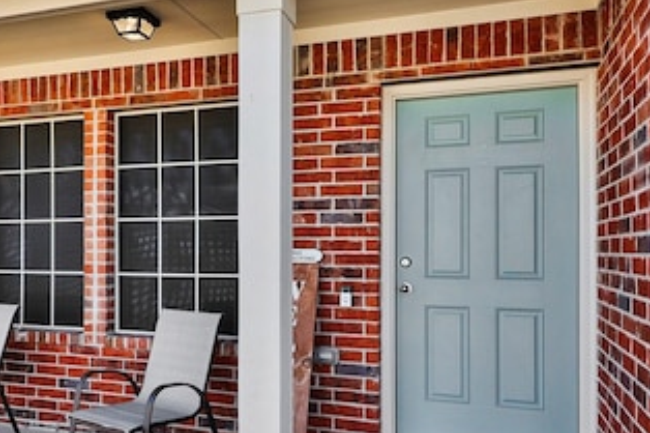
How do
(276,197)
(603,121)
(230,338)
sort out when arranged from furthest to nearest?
1. (230,338)
2. (603,121)
3. (276,197)

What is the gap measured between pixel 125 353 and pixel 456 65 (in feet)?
8.57

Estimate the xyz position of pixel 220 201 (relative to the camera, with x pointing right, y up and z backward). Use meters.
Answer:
(-0.67, 0.08, -3.86)

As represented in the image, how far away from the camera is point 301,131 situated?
355cm

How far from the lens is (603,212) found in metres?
3.05

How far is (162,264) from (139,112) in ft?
3.28

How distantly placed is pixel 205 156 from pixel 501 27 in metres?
1.81

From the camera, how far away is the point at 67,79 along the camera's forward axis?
405cm

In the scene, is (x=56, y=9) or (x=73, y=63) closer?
(x=56, y=9)

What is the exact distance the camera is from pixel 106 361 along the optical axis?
3.90 meters

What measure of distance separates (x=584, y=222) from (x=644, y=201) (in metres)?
0.95

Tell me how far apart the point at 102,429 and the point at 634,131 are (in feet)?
8.84

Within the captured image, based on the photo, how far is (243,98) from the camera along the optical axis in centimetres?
238

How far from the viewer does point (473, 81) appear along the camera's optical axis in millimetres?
3390

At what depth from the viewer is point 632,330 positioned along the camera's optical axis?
8.11ft

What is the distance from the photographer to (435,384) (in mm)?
3410

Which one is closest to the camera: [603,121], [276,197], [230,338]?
[276,197]

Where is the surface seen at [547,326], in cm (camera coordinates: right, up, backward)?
(111, -57, -329)

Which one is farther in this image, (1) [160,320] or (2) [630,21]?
(1) [160,320]

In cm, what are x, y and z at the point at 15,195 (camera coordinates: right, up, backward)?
(-223, 15, -427)

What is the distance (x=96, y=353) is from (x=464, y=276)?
2.37 metres

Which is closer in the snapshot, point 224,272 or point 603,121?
point 603,121

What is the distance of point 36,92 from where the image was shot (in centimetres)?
410
